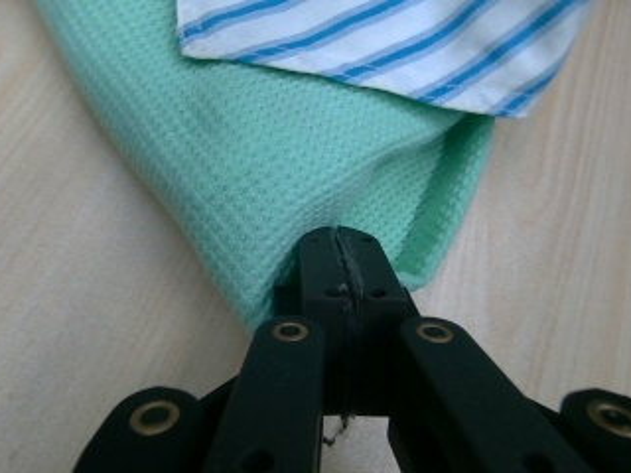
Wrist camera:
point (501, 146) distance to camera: 14.4 centimeters
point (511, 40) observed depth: 12.9 centimeters
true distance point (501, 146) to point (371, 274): 8.8 centimeters
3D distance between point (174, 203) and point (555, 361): 11.2 centimeters
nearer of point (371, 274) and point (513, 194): point (371, 274)
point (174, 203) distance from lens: 9.3 centimeters
